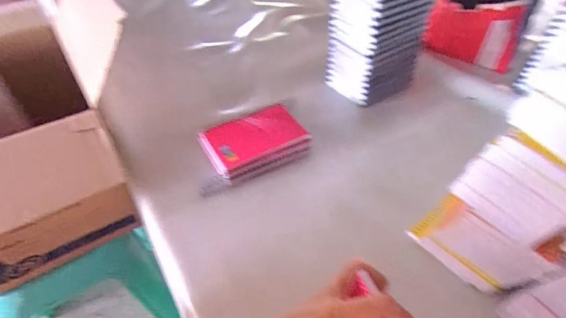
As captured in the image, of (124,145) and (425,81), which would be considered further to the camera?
(425,81)

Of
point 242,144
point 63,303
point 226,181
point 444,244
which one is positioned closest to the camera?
point 444,244

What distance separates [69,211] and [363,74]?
501 mm

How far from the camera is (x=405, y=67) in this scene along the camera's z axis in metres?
0.549

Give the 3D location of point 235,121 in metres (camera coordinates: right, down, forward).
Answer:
(-0.067, -0.053, 0.488)

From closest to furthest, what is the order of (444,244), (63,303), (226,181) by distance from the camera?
1. (444,244)
2. (226,181)
3. (63,303)

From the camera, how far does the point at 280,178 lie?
1.506 ft

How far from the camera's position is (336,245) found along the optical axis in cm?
41.6

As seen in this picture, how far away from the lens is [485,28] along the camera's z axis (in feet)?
1.902

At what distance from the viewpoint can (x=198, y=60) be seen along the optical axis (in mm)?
654

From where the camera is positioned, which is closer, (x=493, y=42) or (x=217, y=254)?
(x=217, y=254)

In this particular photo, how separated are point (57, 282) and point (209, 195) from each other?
1.358 ft

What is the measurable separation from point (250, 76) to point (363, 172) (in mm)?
286

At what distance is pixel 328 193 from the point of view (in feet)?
1.487

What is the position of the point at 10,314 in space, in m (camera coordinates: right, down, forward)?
(-0.471, 0.269, 0.602)

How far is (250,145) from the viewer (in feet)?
1.639

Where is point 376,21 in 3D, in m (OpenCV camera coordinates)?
(0.126, -0.185, 0.469)

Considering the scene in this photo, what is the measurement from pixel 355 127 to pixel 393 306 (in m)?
0.312

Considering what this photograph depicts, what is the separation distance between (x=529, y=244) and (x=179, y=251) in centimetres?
34.8

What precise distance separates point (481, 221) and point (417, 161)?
0.155 meters

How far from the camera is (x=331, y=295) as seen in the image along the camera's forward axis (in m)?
0.284

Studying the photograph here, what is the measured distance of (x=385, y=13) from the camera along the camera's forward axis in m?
0.464
